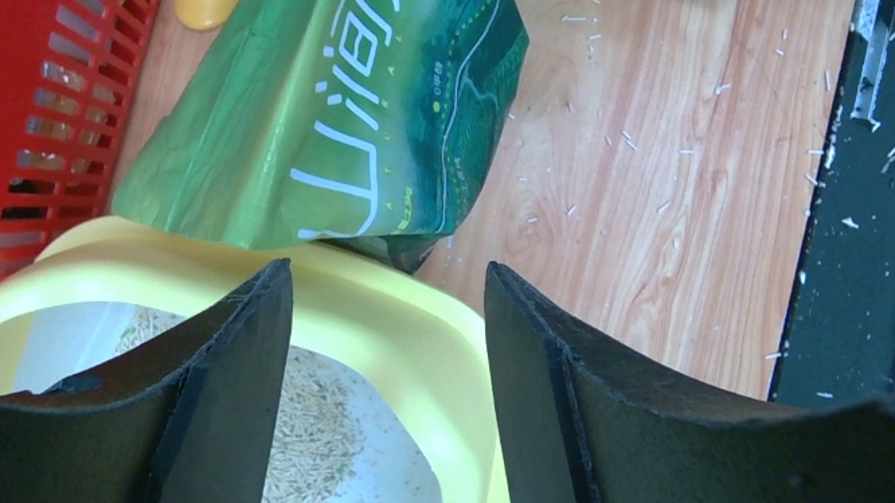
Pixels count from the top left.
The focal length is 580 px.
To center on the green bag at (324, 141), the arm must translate left.
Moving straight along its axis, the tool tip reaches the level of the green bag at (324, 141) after 6.3 cm.
